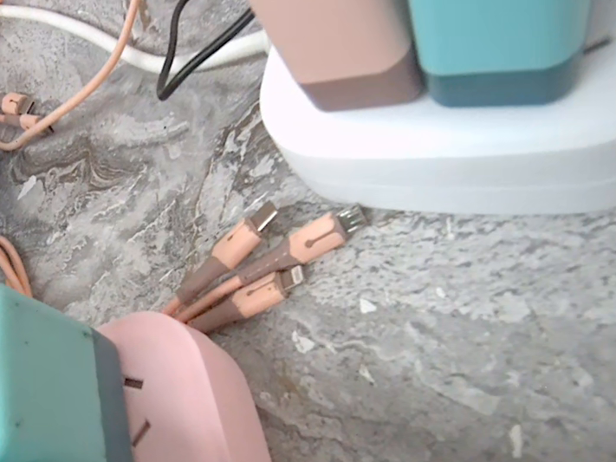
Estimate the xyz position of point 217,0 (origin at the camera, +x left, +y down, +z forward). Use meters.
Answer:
(0.039, -0.087, 0.245)

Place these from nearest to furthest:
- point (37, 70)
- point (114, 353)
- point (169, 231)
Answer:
point (114, 353)
point (169, 231)
point (37, 70)

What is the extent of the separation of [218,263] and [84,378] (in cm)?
7.0

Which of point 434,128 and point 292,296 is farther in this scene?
point 292,296

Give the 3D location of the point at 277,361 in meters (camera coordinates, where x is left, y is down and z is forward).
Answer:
(0.010, 0.035, 0.169)

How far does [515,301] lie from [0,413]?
0.119m

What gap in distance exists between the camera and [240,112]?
215 mm

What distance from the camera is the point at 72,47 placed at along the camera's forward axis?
27.9cm

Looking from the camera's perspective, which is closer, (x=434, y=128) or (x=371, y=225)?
(x=434, y=128)

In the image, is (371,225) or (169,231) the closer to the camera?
(371,225)

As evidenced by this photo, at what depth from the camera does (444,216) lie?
0.170 metres

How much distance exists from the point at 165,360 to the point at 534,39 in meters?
0.096

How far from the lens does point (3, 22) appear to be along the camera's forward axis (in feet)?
1.059

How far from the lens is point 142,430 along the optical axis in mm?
133

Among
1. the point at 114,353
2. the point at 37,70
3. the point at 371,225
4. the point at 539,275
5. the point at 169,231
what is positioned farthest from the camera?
the point at 37,70

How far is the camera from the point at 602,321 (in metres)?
0.147

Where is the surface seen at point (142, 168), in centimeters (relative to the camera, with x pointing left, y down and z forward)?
(6.5, -2.3, 22.3)

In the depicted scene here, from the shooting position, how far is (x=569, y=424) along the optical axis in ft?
0.460

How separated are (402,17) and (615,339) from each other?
7.7 centimetres

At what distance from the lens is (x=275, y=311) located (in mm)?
176

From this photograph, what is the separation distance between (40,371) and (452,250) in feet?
0.350

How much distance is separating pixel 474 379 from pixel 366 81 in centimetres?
6.9

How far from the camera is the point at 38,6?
311mm
